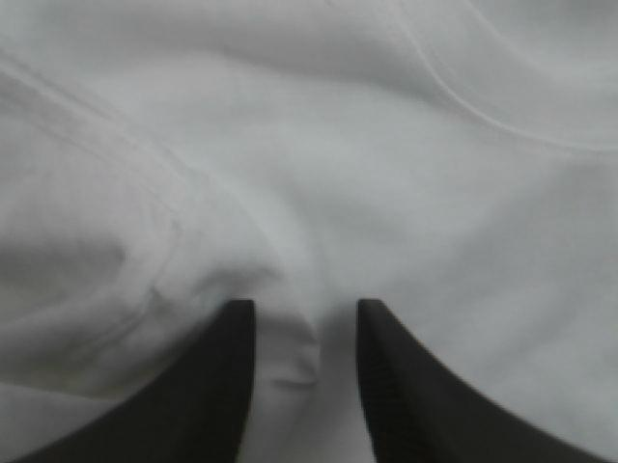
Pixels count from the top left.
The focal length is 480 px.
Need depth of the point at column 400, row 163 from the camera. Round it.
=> 0.14 m
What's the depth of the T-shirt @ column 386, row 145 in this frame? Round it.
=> 0.14 m
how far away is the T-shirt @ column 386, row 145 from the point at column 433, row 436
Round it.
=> 0.09 m
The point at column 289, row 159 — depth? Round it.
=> 0.13 m
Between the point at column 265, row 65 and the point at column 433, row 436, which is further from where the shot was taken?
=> the point at column 265, row 65
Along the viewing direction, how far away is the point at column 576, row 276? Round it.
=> 0.16 m
